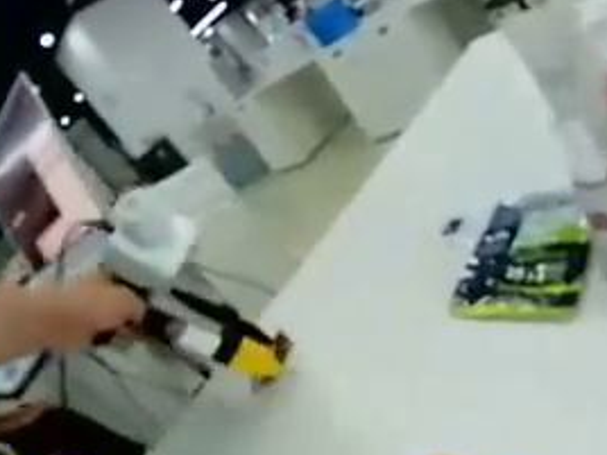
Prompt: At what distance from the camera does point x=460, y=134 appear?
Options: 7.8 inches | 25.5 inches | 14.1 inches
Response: 25.5 inches

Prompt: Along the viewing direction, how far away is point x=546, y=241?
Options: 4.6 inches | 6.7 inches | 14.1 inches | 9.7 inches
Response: 14.1 inches

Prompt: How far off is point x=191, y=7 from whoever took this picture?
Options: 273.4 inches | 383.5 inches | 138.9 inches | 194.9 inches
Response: 194.9 inches

